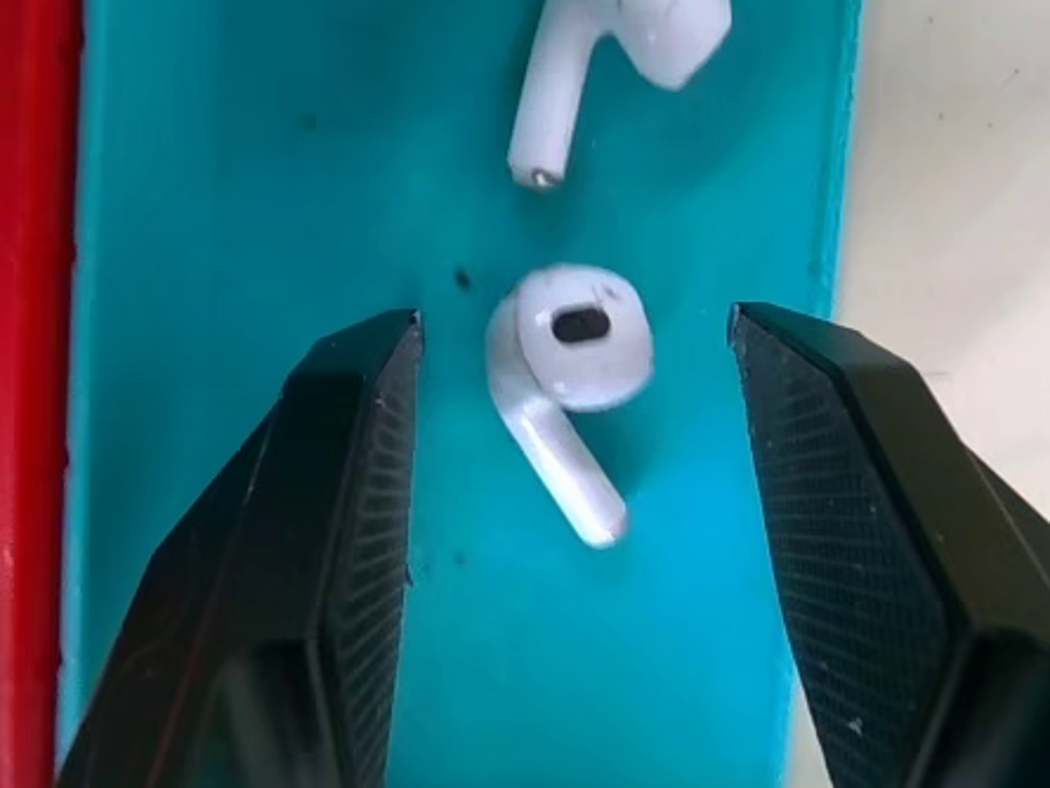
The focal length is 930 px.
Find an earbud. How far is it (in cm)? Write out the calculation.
Location: (567, 338)
Endpoints: (569, 265), (569, 522)
Span in the image = 522 - 265 = 257 px
Actual span: about 3.3 cm
Depth = focal length * actual span / span in the image = 930 * 3.3 / 257 = 11.9 cm
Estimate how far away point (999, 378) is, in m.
0.136
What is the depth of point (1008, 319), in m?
0.135
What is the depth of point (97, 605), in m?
0.084
